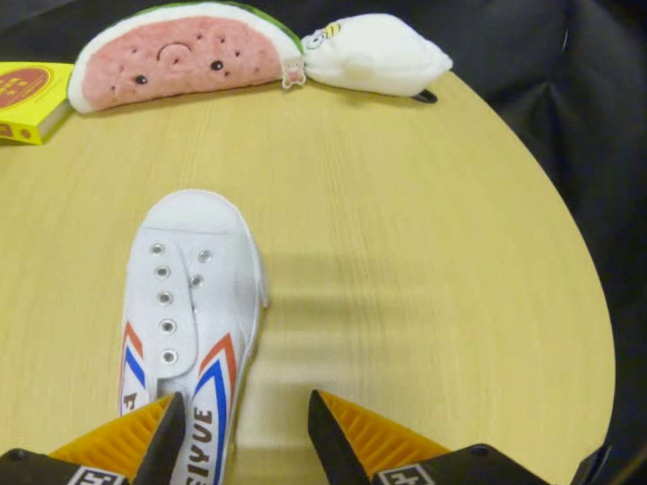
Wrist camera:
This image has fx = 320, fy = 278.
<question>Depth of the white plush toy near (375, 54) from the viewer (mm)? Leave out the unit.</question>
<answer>319</answer>
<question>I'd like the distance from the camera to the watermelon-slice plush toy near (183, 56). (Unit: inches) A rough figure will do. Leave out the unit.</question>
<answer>11</answer>
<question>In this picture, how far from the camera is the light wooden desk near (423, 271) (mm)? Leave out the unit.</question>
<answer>249</answer>
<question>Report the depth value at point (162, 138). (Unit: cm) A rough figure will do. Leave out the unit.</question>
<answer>30</answer>
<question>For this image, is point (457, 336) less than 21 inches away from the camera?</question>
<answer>Yes</answer>
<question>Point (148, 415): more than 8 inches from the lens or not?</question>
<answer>No</answer>
